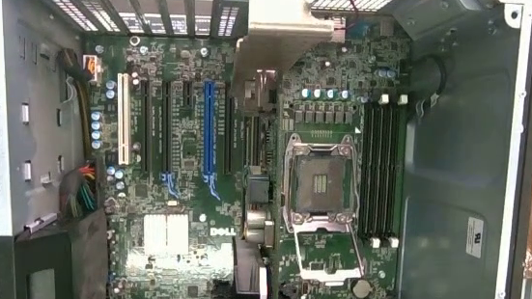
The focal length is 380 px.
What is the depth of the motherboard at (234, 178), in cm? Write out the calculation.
Actual size ≈ 30.3 cm
Endpoints: (107, 184), (400, 171)
Size in the image = √((400 - 107)² + (184 - 171)²) = 293 px
Distance = focal length × actual size / size in the image = 380 × 30.3 / 293 = 39.3 cm
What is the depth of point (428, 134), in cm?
36.7
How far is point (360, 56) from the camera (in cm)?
38.5
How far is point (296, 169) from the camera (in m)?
0.390
